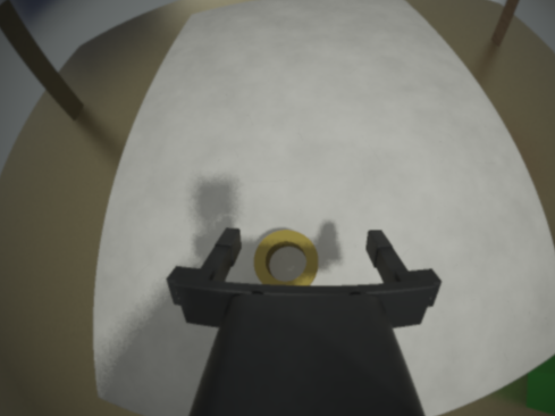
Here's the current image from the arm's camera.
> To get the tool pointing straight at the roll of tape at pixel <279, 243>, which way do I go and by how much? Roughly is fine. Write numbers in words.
Left by two centimetres, then down by three centimetres
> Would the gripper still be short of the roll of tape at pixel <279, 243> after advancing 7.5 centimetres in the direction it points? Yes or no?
No
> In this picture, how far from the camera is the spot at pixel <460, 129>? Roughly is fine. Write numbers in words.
Twenty-six centimetres
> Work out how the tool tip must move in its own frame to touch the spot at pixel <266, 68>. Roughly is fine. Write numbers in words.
Left by five centimetres, then up by fifteen centimetres, then forward by twenty-three centimetres
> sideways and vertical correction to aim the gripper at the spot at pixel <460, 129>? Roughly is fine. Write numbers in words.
Right by twenty centimetres, then up by seven centimetres
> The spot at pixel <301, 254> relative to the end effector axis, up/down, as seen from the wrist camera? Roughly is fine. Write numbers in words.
Down by four centimetres
